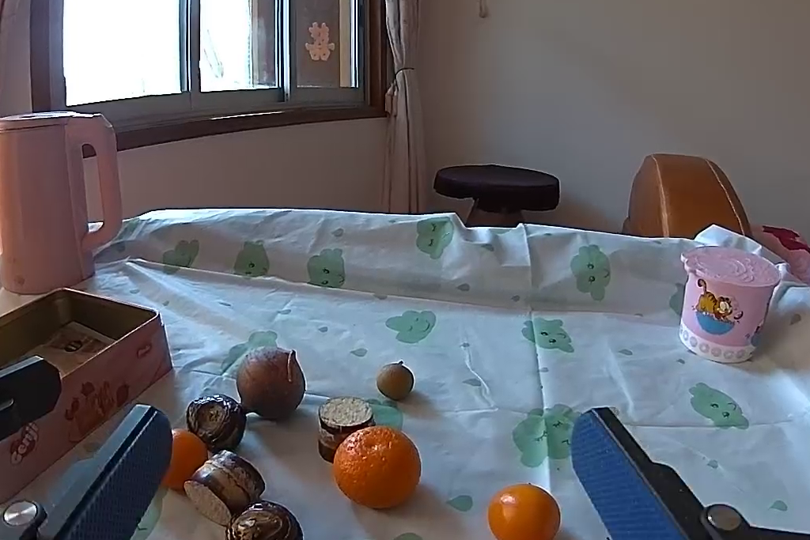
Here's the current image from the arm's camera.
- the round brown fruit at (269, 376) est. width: 4 cm
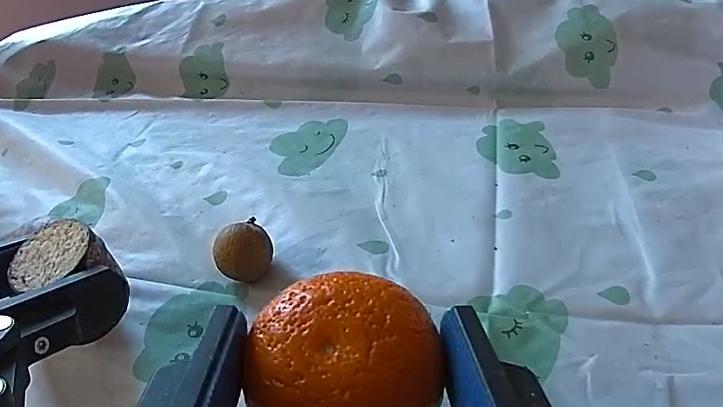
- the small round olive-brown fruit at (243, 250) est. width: 3 cm
